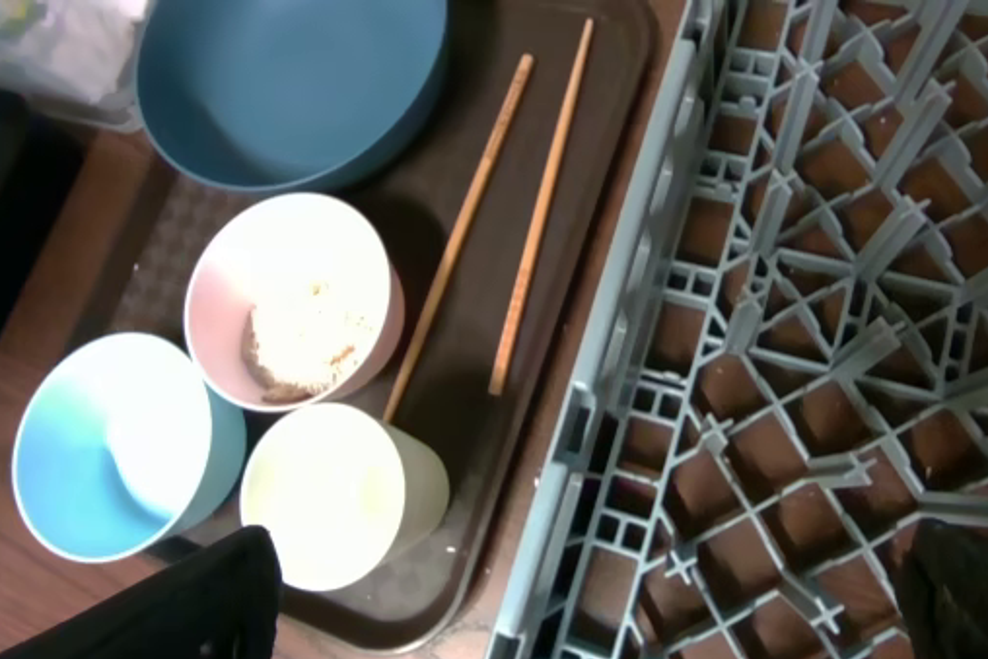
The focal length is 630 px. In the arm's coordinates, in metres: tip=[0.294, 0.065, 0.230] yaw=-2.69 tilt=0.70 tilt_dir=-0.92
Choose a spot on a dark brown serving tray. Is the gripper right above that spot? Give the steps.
Dark brown serving tray: at (397, 605)
Spot straight below the gripper: (654, 533)
Gap right in the image: about -0.137 m
Gap up in the image: about -0.039 m
Image right, in the arm's axes = (cos(yaw), sin(yaw)) = (cos(-2.69), sin(-2.69)) = (-0.900, -0.436)
Image up, in the arm's axes = (-sin(yaw), cos(yaw)) = (0.436, -0.900)
Move = gap right * image right + gap up * image up = -0.137 * (-0.900, -0.436) + (-0.039) * (0.436, -0.900) = (0.106, 0.095) m
Goal = tip + move = (0.294, 0.065) + (0.106, 0.095) = (0.400, 0.160) m
Length of the move = sqrt(0.106^2 + 0.095^2) = 0.142 m
Lined up (within 0.02 m)? 0.142 >= 0.02, so no
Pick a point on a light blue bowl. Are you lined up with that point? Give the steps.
Light blue bowl: at (129, 440)
Spot straight below the gripper: (654, 533)
Gap right in the image: about -0.315 m
Gap up in the image: about 0.049 m
Image right, in the arm's axes = (cos(yaw), sin(yaw)) = (cos(-2.69), sin(-2.69)) = (-0.900, -0.436)
Image up, in the arm's axes = (-sin(yaw), cos(yaw)) = (0.436, -0.900)
Move = gap right * image right + gap up * image up = -0.315 * (-0.900, -0.436) + 0.049 * (0.436, -0.900) = (0.305, 0.093) m
Goal = tip + move = (0.294, 0.065) + (0.305, 0.093) = (0.599, 0.158) m
Length of the move = sqrt(0.305^2 + 0.093^2) = 0.319 m
Lined up (within 0.02 m)? 0.319 >= 0.02, so no
